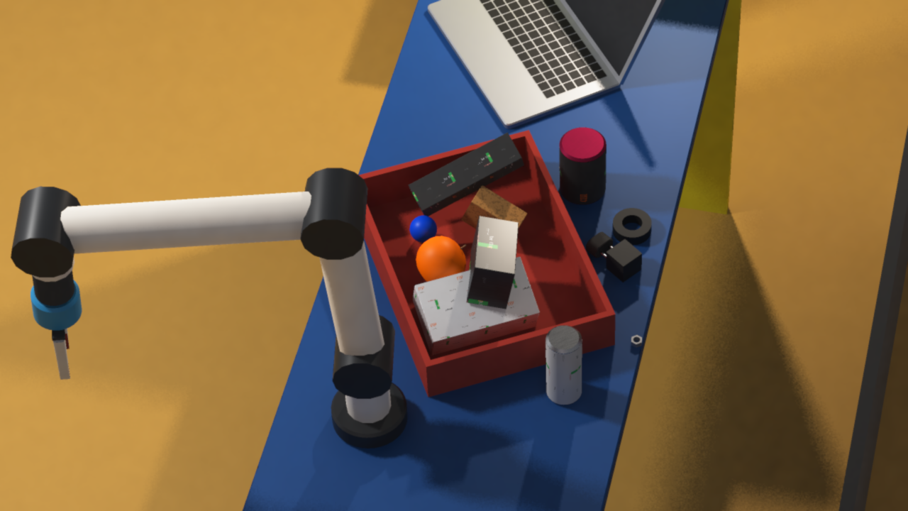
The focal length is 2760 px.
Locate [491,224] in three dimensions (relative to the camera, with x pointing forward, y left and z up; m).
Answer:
(4.215, -0.058, 0.047)

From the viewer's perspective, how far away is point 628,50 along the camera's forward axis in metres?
4.53

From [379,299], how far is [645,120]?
564 millimetres

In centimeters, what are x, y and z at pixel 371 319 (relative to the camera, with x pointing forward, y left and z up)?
(393.1, 11.8, -9.0)

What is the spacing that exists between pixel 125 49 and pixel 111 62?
0.04m

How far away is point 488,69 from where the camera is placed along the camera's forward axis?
458.9cm

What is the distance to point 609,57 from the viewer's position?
457.6 centimetres

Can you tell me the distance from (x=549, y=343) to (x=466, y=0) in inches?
33.73

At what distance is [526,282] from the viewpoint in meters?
4.21

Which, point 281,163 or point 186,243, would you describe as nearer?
point 186,243

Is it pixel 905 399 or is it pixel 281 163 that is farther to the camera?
pixel 281 163

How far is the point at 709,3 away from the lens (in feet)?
15.38

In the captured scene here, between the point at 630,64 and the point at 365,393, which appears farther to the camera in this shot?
the point at 630,64

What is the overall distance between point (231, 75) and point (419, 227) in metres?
1.34

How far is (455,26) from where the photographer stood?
4.66 metres

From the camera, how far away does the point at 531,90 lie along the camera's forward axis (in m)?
4.55

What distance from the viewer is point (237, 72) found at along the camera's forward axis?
5553 mm
